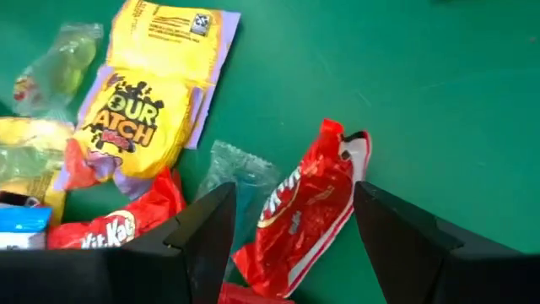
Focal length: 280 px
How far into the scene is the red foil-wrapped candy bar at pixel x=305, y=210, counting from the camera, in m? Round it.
around 0.12 meters

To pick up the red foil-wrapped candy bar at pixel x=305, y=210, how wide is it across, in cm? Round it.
around 3 centimeters

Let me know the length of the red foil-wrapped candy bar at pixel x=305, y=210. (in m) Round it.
around 0.09 meters

